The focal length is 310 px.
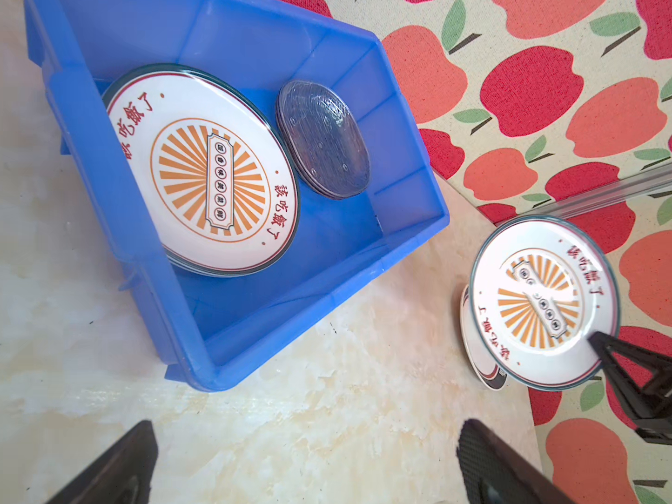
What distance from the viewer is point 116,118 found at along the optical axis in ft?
0.704

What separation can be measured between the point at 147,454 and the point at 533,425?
0.809m

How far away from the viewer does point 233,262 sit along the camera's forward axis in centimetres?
25.4

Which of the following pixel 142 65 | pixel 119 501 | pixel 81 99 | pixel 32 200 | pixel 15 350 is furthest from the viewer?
pixel 142 65

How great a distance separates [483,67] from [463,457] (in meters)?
0.590

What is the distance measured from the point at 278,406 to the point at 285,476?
0.054 metres

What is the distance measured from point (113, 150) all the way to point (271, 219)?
0.165 meters

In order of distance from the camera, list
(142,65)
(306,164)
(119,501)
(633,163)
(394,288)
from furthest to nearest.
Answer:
(633,163)
(394,288)
(306,164)
(142,65)
(119,501)

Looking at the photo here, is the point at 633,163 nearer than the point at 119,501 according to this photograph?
No

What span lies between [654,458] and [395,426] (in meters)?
0.570

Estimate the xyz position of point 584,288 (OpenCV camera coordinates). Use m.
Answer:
(0.286, 0.040, 0.390)

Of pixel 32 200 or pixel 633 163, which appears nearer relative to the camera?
pixel 32 200

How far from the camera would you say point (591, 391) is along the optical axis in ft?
2.298

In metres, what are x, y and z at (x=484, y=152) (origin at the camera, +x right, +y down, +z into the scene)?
(0.311, -0.198, 0.698)

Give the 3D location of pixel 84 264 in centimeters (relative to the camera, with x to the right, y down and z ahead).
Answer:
(-17.6, 0.8, 20.2)

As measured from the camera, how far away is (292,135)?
35.7cm

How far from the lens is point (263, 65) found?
1.064 feet

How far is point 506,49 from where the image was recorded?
0.512 meters

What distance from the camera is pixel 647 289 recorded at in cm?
69.5

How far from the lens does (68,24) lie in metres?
0.145

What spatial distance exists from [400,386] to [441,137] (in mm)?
471

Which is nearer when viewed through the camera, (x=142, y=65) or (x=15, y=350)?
(x=15, y=350)

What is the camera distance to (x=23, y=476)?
0.157 m
